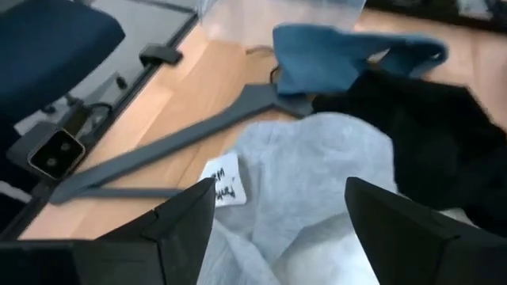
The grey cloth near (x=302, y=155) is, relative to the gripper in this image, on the right.
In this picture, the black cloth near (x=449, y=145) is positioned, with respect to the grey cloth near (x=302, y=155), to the right.
